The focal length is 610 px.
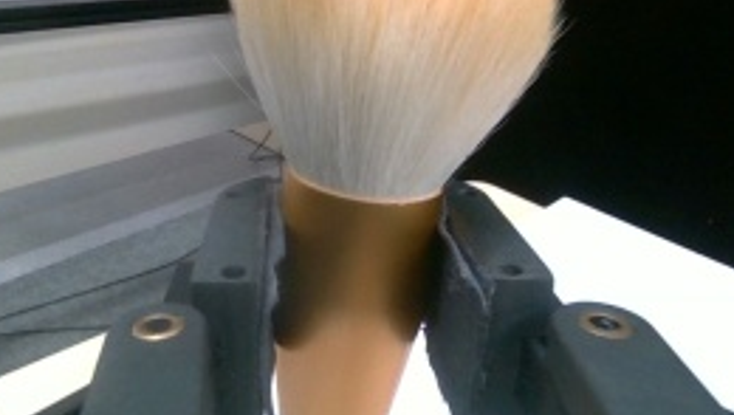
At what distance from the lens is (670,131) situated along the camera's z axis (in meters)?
1.213

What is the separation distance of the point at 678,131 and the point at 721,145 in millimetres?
73

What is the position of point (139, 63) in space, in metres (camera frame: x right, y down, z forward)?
(-0.561, -0.355, 1.445)

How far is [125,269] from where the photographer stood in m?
1.514

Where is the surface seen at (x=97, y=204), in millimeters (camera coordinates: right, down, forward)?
(-806, -7, 1745)

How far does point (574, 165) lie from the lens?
4.509ft

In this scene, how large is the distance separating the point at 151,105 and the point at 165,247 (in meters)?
0.388

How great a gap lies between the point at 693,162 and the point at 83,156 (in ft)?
4.299

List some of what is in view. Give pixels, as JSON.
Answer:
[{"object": "big brush", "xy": [368, 261]}]

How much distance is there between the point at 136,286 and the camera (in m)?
1.472

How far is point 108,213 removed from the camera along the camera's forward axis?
1719 mm

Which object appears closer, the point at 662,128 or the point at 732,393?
the point at 732,393

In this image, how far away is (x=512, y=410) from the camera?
0.259 feet

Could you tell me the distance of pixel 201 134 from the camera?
1.707 metres

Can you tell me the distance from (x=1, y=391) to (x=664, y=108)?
3.910 feet

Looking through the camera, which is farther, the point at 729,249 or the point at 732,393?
the point at 729,249

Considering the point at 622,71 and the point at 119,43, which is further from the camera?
the point at 119,43

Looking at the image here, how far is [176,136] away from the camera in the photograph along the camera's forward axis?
5.371ft
